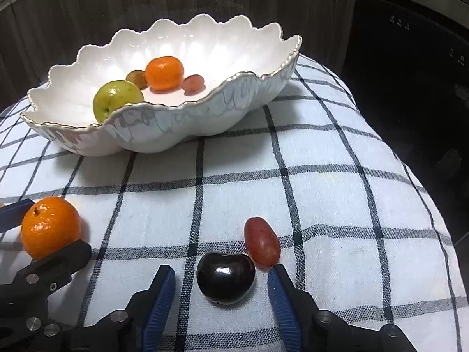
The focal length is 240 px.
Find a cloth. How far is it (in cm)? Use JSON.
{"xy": [366, 243], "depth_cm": 12.9}
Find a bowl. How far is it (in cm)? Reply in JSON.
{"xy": [245, 63], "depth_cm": 25.3}
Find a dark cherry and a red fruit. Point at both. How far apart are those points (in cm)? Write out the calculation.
Dark cherry: pixel (225, 278), depth ≈ 10.7 cm
Red fruit: pixel (260, 239), depth ≈ 12.5 cm
Difference in the image plane ≈ 2.4 cm
Depth difference = 12.5 − 10.7 = 1.8 cm
Total distance = √(difference in the image plane² + depth difference²) = √(2.4² + 1.8²) = 3.0 cm
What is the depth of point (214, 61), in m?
0.277
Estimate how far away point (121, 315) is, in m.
0.077
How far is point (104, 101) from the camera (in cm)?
17.2
